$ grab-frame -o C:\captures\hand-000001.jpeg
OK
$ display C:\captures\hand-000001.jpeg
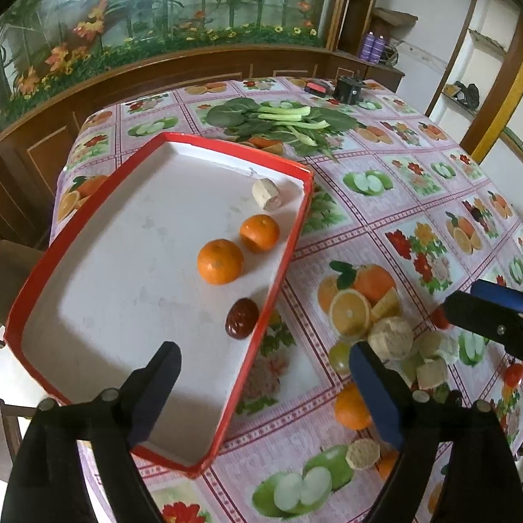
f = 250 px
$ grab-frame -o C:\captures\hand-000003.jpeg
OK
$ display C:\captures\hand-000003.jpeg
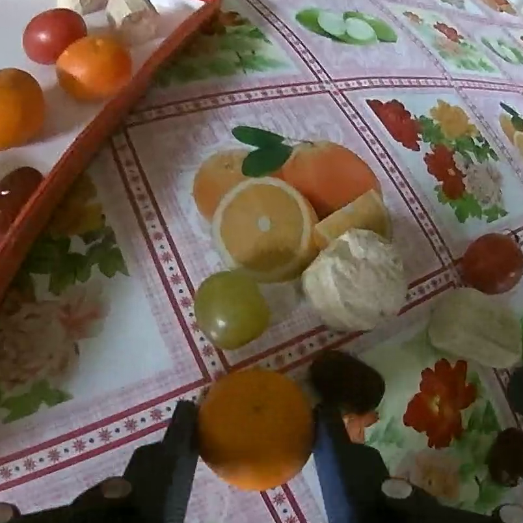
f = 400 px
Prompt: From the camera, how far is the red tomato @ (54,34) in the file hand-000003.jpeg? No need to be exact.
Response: roughly 13 cm

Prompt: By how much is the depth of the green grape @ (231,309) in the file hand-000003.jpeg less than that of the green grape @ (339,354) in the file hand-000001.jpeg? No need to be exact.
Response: 5 cm

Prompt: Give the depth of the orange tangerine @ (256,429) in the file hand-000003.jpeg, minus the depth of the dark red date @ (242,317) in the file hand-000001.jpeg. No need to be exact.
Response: -7 cm

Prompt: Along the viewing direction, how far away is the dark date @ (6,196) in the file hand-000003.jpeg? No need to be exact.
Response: roughly 11 cm

